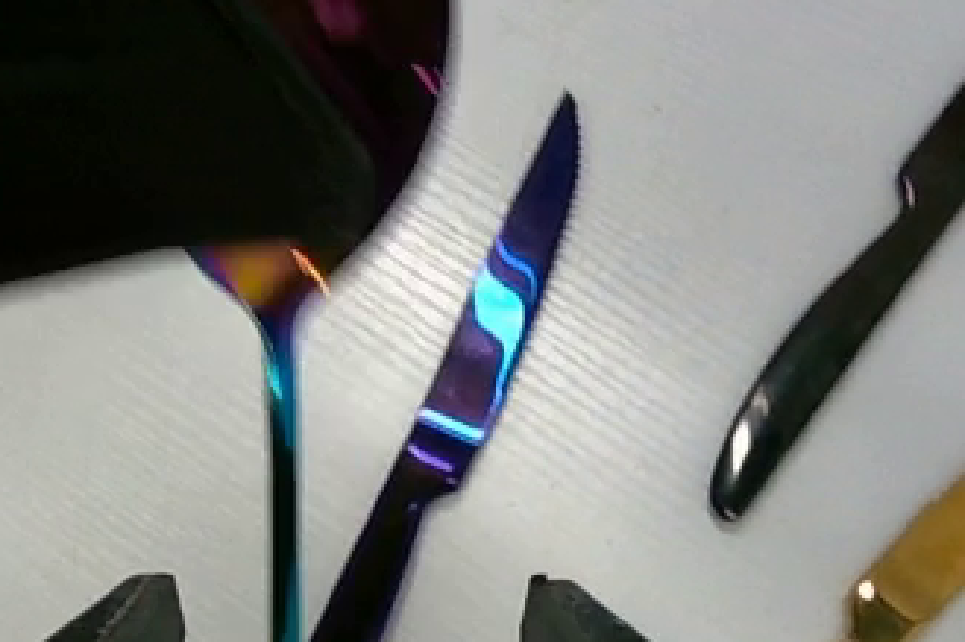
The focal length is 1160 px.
Question: If the image were rotated 180 degrees, which side of the black knife seen at (884, 288) would the iridescent blue-purple spoon seen at (283, 505) be on, right or left? Format: JSON
Answer: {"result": "right"}

Question: Horizontally in the camera view, the space between the iridescent blue-purple spoon seen at (283, 505) and the black knife seen at (884, 288) lies on which side of the iridescent blue-purple spoon seen at (283, 505), right or left? Format: JSON
Answer: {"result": "right"}

